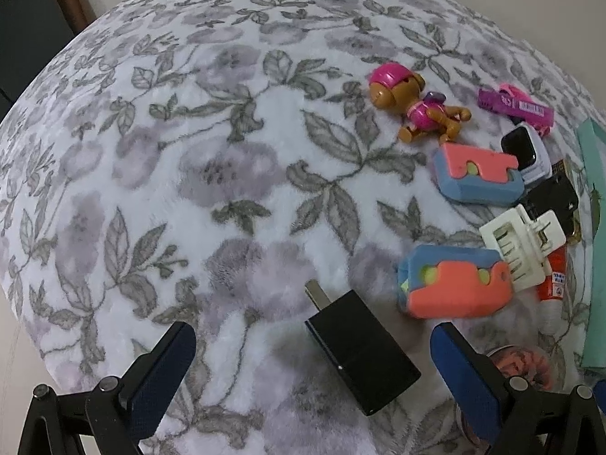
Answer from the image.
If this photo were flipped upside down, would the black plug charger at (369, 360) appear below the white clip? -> no
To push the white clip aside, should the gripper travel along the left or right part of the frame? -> right
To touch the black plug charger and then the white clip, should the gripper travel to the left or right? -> right
